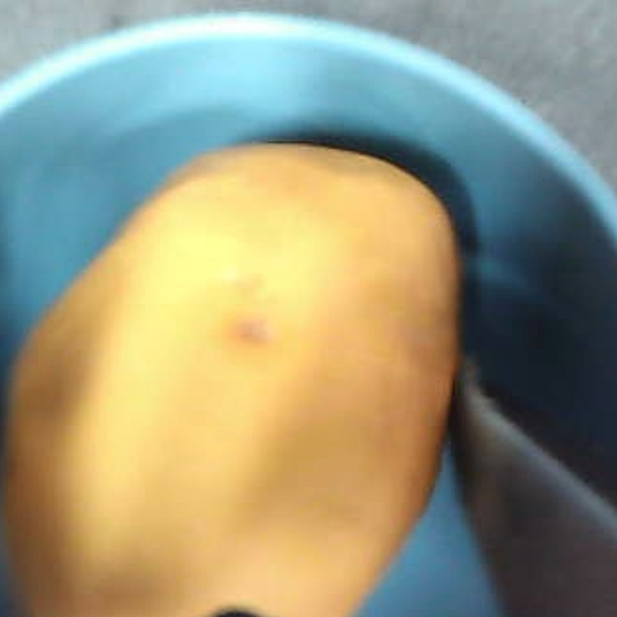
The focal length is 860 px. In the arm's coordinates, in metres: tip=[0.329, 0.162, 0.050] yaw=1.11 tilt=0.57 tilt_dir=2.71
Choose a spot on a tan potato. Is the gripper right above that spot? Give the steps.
Tan potato: at (245, 344)
Going straight down, the gripper lands at: (221, 390)
Error right in the picture ≈ 0.003 m
Error up in the picture ≈ 0.005 m
Picture right, in the arm's axes = (cos(yaw), sin(yaw)) = (cos(1.11), sin(1.11)) = (0.445, 0.896)
Picture up, in the arm's axes = (-sin(yaw), cos(yaw)) = (-0.896, 0.445)
Move = error right × picture right + error up × picture up = 0.003 × (0.445, 0.896) + 0.005 × (-0.896, 0.445) = (-0.003, 0.005) m
Target = tip + move = (0.329, 0.162) + (-0.003, 0.005) = (0.326, 0.167) m
Length of the move = √((-0.003)² + 0.005²) = 0.006 m
Lined up (within 0.02 m)? 0.006 < 0.02, so yes
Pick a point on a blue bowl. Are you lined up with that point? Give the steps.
Blue bowl: at (170, 94)
Going straight down, the gripper lands at: (221, 390)
Error right in the picture ≈ -0.008 m
Error up in the picture ≈ 0.046 m
Picture right, in the arm's axes = (cos(yaw), sin(yaw)) = (cos(1.11), sin(1.11)) = (0.445, 0.896)
Picture up, in the arm's axes = (-sin(yaw), cos(yaw)) = (-0.896, 0.445)
Move = error right × picture right + error up × picture up = -0.008 × (0.445, 0.896) + 0.046 × (-0.896, 0.445) = (-0.045, 0.013) m
Target = tip + move = (0.329, 0.162) + (-0.045, 0.013) = (0.284, 0.175) m
Length of the move = √((-0.045)² + 0.013²) = 0.047 m
Lined up (within 0.02 m)? 0.047 ≥ 0.02, so no
